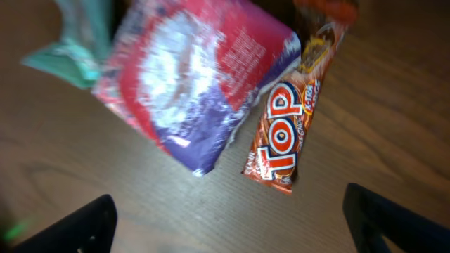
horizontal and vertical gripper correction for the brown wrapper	right: 3.1 inches; up: 2.8 inches
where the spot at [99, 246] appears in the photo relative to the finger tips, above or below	below
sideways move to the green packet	left: 5.4 inches
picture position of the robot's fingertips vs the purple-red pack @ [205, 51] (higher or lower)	lower
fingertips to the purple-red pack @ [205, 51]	4.1 inches
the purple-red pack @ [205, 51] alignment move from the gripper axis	left: 0.5 inches; up: 2.1 inches
